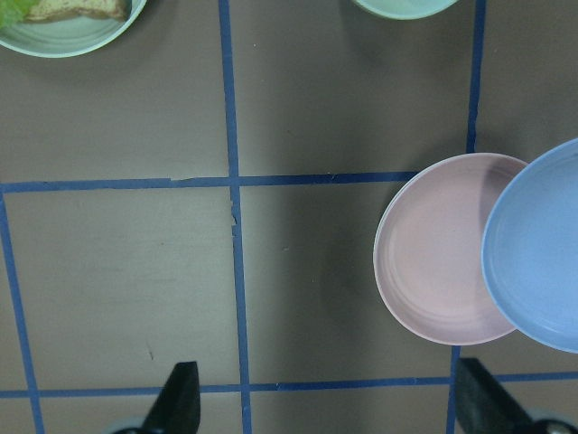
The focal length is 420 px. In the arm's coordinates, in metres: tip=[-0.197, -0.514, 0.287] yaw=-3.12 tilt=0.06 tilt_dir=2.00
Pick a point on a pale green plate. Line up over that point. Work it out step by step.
Pale green plate: pixel (67, 35)
Where the gripper would land: (298, 226)
Offset right in the image ≈ -0.212 m
Offset up in the image ≈ 0.191 m
Image right, in the arm's axes = (cos(yaw), sin(yaw)) = (cos(-3.12), sin(-3.12)) = (-1.000, -0.022)
Image up, in the arm's axes = (-sin(yaw), cos(yaw)) = (0.022, -1.000)
Move = offset right × image right + offset up × image up = -0.212 × (-1.000, -0.022) + 0.191 × (0.022, -1.000) = (0.216, -0.186) m
Target = tip + move = (-0.197, -0.514) + (0.216, -0.186) = (0.019, -0.700) m
Length of the move = √(0.216² + (-0.186)²) = 0.285 m
Lined up to begin with (within 0.02 m)? 0.285 ≥ 0.02, so no
